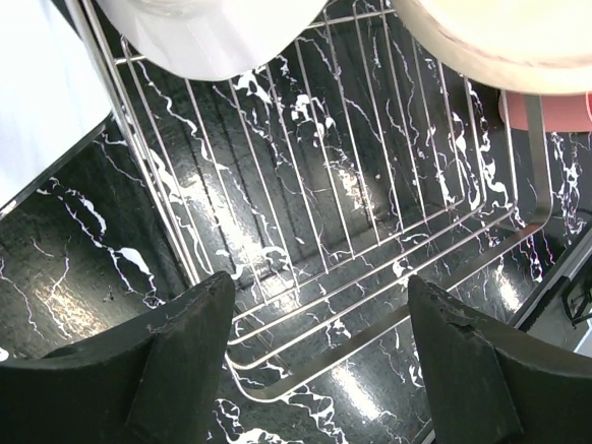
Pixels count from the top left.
Compute the depth of the small pink cup in camera coordinates.
A) 38.8 cm B) 82.5 cm
A
In order to align with the small pink cup, should the arm translate left or right?
A) left B) right
B
If the gripper were to line up with the dish rack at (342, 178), would it shift left or right?
A) left B) right
B
How far should the end effector advance along its axis to be level with the dish rack?
A) 124.4 cm B) 35.7 cm C) 19.1 cm D) 66.6 cm
C
